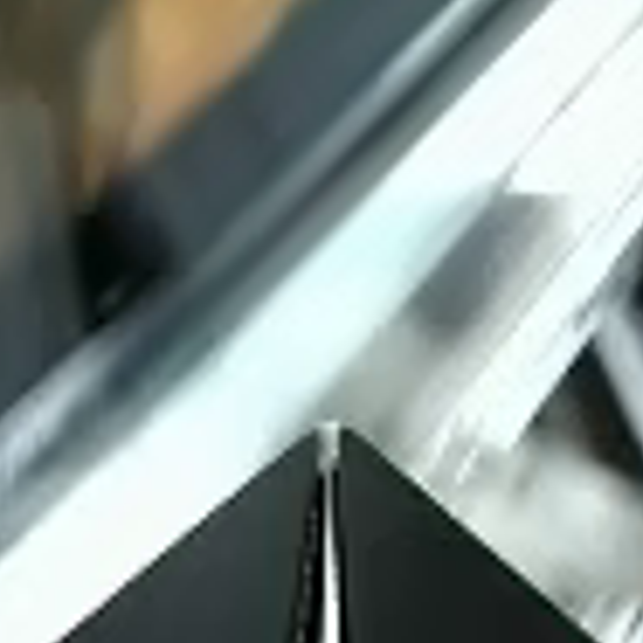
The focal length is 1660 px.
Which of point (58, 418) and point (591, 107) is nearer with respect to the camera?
point (58, 418)

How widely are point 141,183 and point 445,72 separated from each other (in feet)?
0.552

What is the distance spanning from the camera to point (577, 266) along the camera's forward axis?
0.684m

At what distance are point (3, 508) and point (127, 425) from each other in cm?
5.1

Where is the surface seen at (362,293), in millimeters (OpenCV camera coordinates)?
(15, -10, 603)

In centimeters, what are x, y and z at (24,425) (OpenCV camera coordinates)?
(-8.9, 3.1, 49.8)

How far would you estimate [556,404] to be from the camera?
0.684 meters

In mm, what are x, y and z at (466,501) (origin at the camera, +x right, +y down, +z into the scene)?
(51, 63, 583)

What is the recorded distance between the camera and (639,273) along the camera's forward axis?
2.314ft

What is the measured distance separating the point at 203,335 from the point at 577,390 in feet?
0.676

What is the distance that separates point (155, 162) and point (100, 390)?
8.0cm

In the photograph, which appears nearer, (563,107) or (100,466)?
(100,466)

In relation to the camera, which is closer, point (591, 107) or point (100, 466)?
point (100, 466)

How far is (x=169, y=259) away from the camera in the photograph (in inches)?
21.51

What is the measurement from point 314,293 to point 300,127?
0.208 ft

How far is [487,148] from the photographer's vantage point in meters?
0.662

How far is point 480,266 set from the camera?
0.659 m

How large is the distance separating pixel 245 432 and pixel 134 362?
4.8 centimetres

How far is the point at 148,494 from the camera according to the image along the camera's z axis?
52.4cm

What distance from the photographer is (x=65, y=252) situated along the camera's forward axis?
516 mm

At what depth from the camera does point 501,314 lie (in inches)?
26.06
